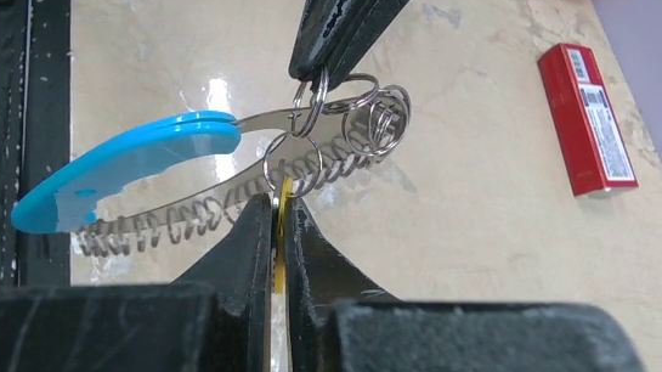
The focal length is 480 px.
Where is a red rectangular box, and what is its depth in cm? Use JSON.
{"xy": [595, 156], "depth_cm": 53.1}
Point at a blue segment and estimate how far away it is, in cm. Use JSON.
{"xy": [112, 159], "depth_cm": 15.7}
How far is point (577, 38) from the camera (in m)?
0.654
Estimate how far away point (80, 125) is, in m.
0.444
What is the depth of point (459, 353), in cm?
3.1
